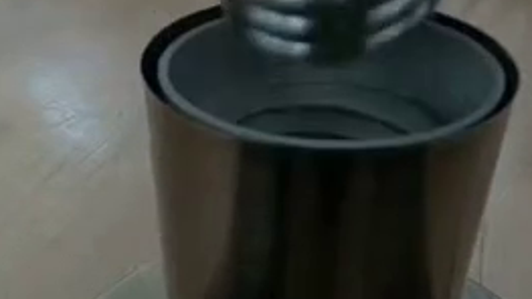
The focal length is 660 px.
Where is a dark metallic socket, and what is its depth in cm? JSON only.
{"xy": [324, 162], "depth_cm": 6.6}
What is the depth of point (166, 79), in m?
0.07
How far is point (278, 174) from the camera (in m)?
0.07
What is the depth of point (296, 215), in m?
0.07
